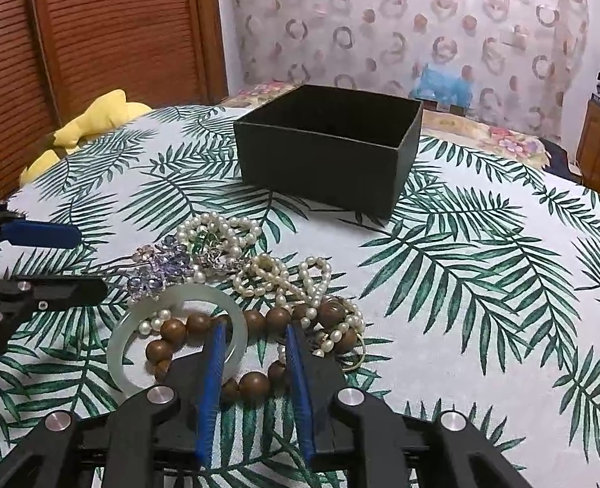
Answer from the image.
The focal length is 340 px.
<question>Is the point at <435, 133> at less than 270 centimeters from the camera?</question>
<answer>yes</answer>
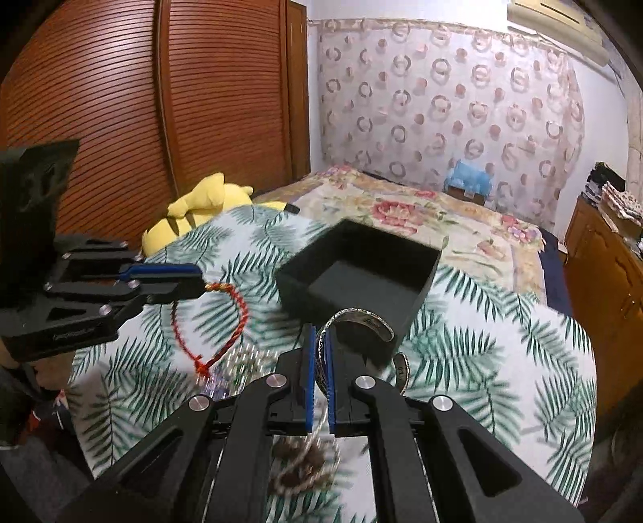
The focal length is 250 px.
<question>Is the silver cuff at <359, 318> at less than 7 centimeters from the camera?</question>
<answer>no</answer>
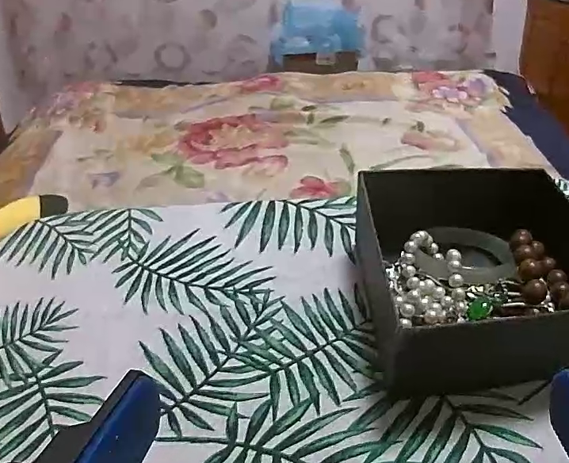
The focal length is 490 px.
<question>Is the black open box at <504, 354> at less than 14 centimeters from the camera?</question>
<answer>no</answer>
